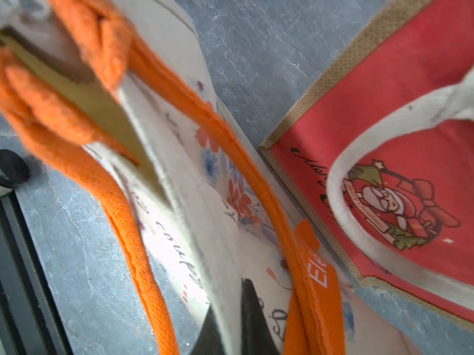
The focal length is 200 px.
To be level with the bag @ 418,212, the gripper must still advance 80 millimeters.
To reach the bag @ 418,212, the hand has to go right.
